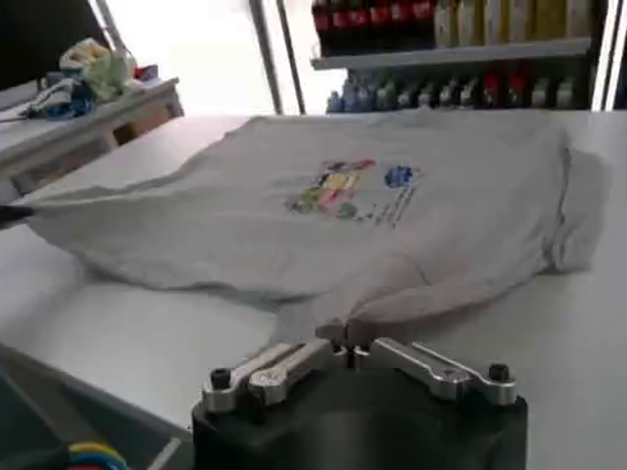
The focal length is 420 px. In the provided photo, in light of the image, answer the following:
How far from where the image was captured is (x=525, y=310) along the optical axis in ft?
1.008

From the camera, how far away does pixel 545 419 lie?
23.7 centimetres

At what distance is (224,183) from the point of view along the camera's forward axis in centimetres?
61.2

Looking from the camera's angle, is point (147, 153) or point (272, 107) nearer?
point (147, 153)

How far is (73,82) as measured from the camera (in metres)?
1.260

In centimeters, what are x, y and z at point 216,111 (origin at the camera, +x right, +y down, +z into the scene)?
(-64.0, -81.5, 285.6)

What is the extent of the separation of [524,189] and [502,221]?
0.224 ft

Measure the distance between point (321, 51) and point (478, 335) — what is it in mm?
1457

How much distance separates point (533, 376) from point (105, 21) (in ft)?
11.121

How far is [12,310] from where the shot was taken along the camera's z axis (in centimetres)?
45.8

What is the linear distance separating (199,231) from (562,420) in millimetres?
402

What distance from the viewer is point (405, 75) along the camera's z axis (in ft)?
5.328

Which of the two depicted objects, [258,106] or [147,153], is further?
[258,106]

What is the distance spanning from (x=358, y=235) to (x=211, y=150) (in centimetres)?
40.6

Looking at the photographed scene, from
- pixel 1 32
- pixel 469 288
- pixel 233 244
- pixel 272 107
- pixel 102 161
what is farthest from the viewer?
pixel 272 107

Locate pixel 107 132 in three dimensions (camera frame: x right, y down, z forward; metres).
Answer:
(-0.612, -0.306, 1.295)

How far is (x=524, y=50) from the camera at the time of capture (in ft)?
3.887

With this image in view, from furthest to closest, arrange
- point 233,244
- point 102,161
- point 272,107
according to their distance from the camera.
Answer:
point 272,107
point 102,161
point 233,244

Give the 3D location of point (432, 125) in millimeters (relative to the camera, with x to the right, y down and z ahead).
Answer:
(179, -163, 629)

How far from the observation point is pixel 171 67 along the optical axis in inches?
111.52

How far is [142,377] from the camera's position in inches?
13.25

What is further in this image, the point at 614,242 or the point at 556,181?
the point at 556,181

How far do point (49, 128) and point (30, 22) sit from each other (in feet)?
1.476
